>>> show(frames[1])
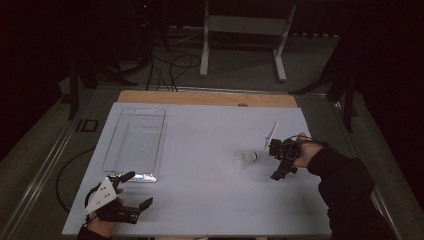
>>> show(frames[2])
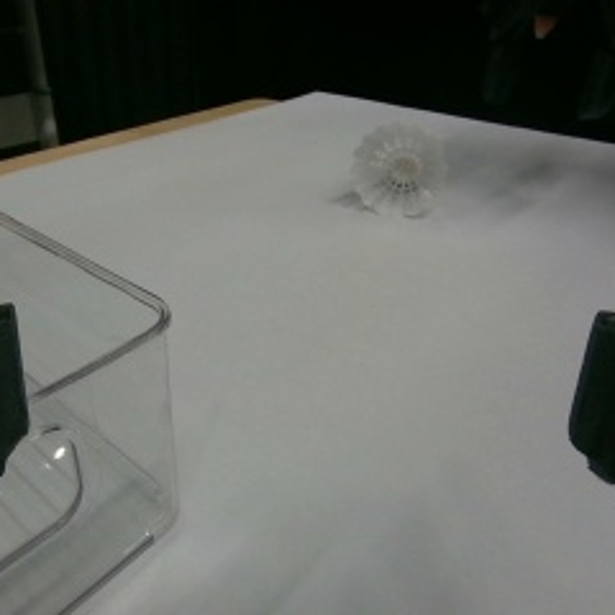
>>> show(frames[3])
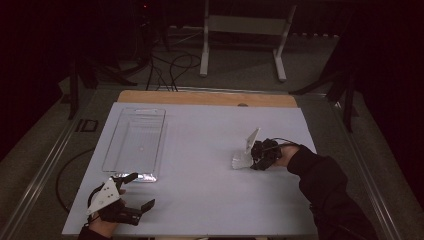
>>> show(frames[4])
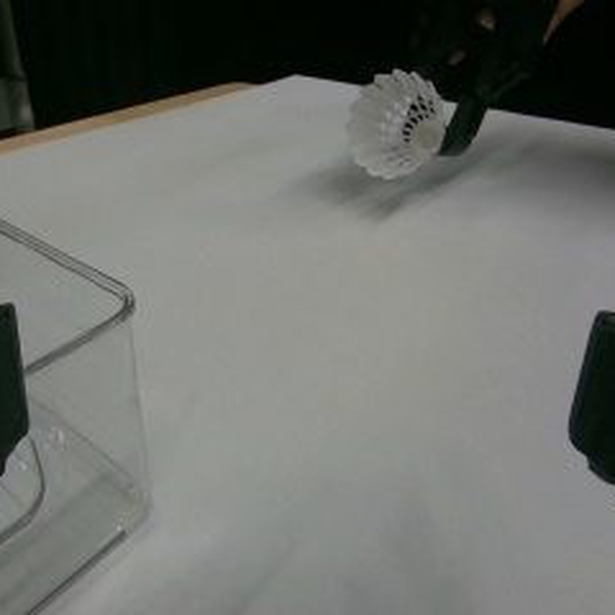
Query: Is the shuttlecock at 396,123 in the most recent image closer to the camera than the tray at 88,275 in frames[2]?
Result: No
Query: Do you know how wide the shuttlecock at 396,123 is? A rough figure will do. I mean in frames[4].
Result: 7 cm
